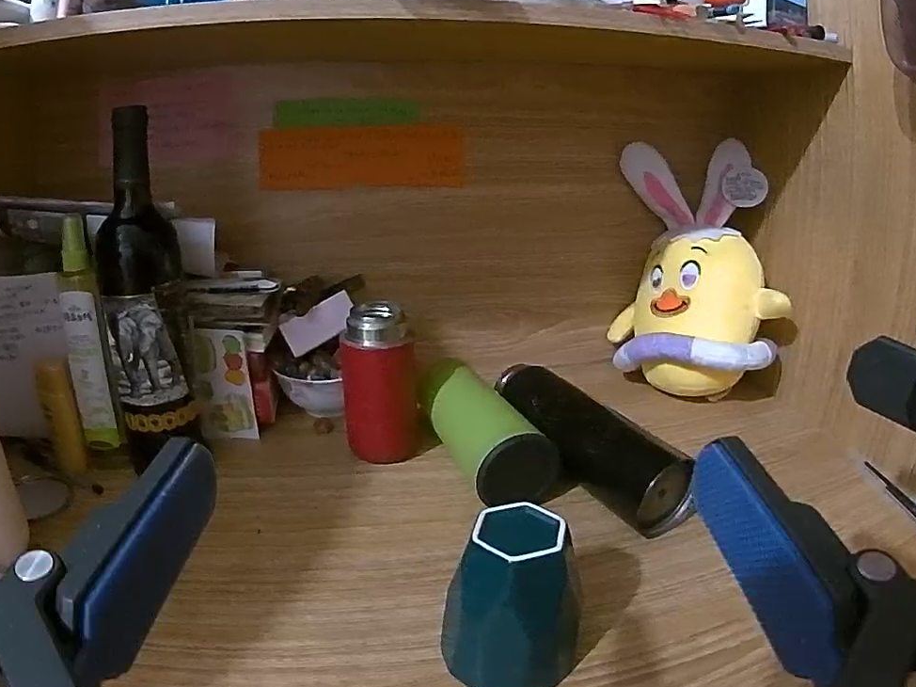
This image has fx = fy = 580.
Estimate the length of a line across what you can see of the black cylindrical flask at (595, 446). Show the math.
Physical size ≈ 6.7 cm
Edge pixels: (570, 485), (619, 412)
Size in pixels = √((619 - 570)² + (485 - 412)²) = 88 px
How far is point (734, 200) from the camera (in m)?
0.578
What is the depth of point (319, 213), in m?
0.583
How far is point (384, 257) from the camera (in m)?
0.608
